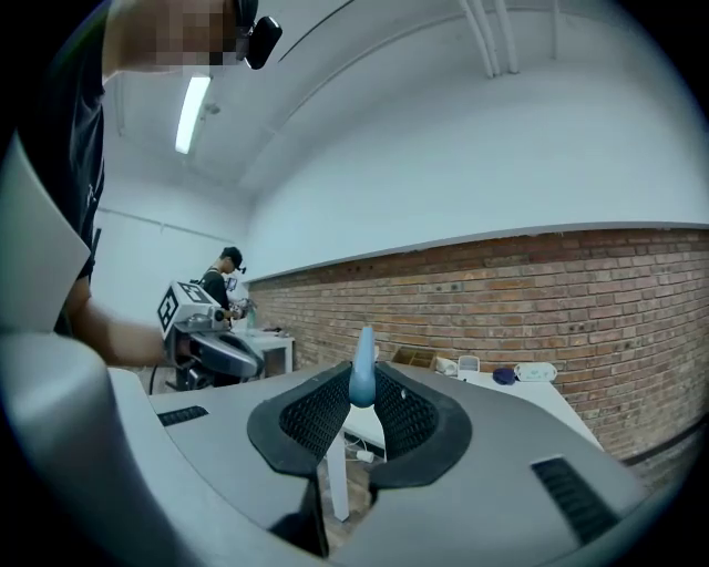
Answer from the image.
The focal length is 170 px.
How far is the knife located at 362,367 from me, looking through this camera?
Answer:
100 millimeters
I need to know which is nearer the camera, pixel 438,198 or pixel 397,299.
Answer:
pixel 438,198
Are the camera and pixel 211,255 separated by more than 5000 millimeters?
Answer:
no
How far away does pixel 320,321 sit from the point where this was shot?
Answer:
1381 millimeters
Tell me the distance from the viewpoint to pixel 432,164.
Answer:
818 millimeters
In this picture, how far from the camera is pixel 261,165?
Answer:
2140 millimeters
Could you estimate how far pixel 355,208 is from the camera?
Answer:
1134 millimeters
